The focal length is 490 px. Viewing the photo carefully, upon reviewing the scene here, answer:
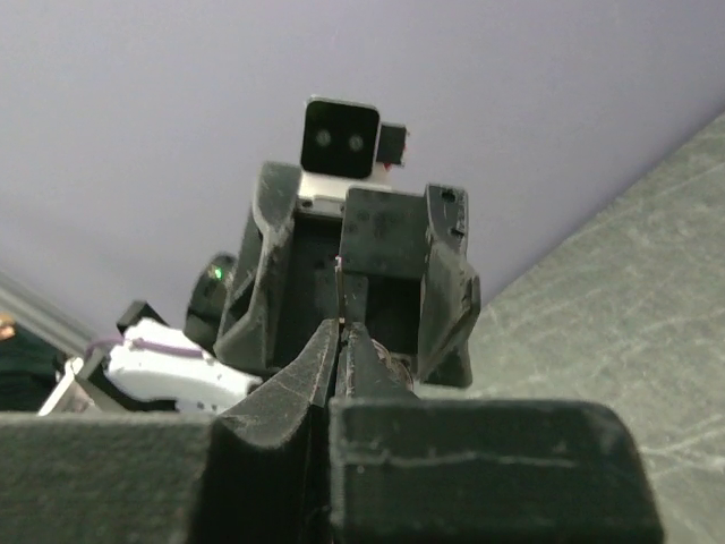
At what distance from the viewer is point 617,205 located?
73.4cm

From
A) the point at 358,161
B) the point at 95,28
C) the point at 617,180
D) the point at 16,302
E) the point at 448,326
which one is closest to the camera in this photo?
the point at 448,326

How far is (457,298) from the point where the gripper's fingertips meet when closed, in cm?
3.6

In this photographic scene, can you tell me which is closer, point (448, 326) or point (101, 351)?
point (448, 326)

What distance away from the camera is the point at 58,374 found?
146.9 cm

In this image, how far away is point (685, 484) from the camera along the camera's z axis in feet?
1.440

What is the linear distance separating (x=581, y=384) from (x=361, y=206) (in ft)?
1.494

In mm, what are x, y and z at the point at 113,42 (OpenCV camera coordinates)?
(-302, -279, 592)

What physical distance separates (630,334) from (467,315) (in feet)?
1.698

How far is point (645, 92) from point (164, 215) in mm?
715

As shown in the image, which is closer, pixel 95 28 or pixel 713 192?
pixel 95 28

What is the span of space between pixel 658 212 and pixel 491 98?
0.916 feet

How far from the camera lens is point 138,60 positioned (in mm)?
603

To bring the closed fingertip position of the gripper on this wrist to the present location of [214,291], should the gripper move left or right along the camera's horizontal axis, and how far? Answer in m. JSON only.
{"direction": "left", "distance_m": 0.085}

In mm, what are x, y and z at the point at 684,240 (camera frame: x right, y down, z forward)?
(404, -39, 610)

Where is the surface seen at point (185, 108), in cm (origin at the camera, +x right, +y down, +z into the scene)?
(-23.0, -21.2, 63.4)

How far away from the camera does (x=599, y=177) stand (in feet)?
2.479

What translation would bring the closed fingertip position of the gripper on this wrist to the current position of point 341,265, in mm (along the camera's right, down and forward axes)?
(-4, -21, 72)

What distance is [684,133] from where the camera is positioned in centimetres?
74.3

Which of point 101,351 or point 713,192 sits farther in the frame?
point 713,192

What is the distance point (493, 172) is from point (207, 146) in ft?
1.339

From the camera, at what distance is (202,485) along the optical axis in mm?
33

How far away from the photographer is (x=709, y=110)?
0.735 m

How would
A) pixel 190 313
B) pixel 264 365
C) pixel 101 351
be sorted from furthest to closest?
pixel 101 351
pixel 190 313
pixel 264 365

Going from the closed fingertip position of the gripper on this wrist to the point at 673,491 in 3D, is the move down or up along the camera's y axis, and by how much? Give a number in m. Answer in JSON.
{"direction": "down", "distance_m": 0.182}

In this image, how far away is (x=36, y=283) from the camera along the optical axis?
0.706 meters

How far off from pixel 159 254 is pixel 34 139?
21.0 cm
